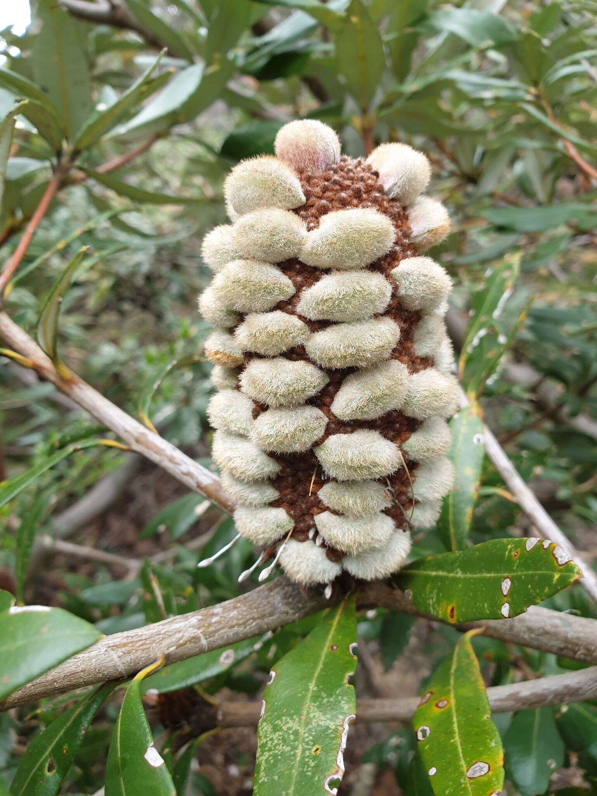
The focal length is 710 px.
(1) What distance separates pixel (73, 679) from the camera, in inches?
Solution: about 6.4 in
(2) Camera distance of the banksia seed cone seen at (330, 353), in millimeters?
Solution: about 171 mm
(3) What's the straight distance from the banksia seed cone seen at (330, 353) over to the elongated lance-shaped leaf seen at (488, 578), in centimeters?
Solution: about 6.5 cm
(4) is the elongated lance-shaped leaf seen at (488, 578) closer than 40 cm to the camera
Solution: yes
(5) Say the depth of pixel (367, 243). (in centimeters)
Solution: about 16.8 cm
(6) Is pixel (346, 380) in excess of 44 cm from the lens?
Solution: no
